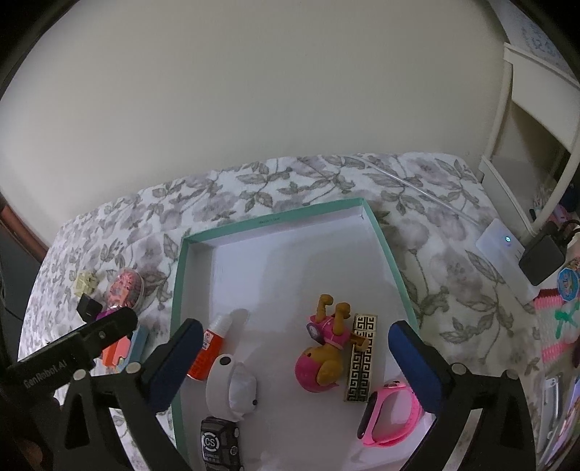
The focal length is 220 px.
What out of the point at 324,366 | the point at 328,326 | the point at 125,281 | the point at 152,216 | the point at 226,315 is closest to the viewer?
the point at 324,366

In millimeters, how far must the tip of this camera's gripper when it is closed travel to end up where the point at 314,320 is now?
65

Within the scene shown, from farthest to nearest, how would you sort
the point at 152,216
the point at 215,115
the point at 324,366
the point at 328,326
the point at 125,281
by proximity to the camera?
the point at 152,216 → the point at 215,115 → the point at 125,281 → the point at 328,326 → the point at 324,366

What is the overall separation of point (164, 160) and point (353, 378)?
19.62 inches

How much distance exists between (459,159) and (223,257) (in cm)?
44.1

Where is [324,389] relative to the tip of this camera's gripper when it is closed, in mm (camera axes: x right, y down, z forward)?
(23, 69, 22)

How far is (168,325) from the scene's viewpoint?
0.23 metres

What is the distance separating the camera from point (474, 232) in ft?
0.75

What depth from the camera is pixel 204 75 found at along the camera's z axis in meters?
0.26

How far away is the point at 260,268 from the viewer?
251 millimetres

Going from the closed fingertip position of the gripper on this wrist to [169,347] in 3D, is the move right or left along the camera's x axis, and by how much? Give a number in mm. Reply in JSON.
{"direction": "left", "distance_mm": 52}

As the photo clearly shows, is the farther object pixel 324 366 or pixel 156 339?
pixel 156 339

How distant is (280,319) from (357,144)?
32.1cm

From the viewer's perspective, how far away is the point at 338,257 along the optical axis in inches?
9.54

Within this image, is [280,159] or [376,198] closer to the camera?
[376,198]

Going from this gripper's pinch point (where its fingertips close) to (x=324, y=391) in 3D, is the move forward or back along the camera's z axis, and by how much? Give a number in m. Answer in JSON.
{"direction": "forward", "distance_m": 0.041}

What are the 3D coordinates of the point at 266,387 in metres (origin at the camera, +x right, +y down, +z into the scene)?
(-0.025, 0.122, 0.180)

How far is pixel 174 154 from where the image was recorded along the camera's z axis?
14.78 inches

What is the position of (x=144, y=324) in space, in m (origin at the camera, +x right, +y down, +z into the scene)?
(-0.196, 0.091, 0.235)

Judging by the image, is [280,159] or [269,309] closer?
[269,309]

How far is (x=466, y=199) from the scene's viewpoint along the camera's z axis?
26.1cm

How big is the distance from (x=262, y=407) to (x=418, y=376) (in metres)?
0.16

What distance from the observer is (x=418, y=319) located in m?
0.19

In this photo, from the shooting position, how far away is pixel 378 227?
222 mm

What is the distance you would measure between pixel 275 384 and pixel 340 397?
6.0 cm

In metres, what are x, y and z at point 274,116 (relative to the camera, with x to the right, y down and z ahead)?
(-0.033, -0.234, 0.323)

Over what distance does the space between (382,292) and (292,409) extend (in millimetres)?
143
